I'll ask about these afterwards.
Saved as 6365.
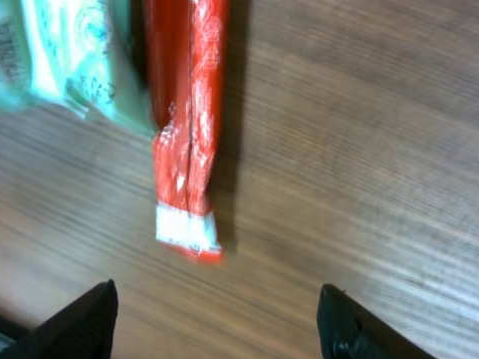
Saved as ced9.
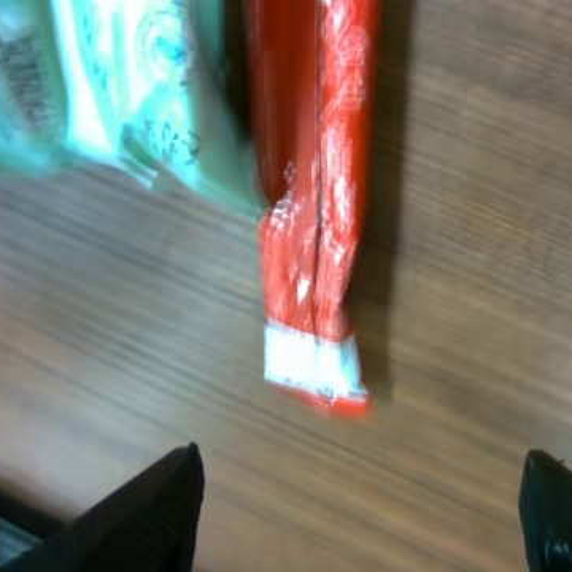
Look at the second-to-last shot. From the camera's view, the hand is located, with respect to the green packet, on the right.
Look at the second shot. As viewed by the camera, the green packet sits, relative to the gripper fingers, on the left.
